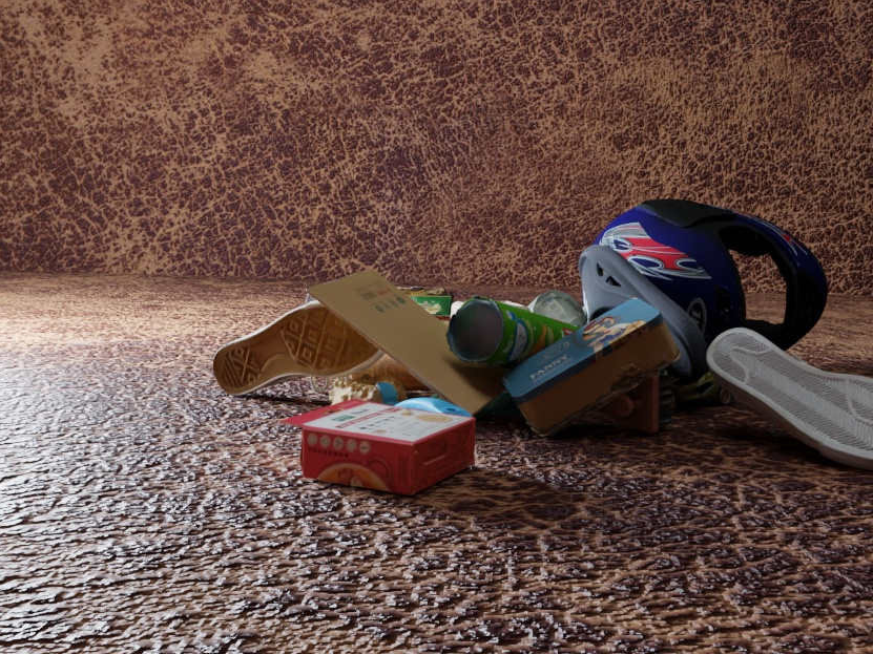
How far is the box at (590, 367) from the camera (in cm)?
96.7
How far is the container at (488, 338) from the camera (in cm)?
115.2
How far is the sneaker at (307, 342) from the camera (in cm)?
109.4
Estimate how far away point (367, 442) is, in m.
0.779
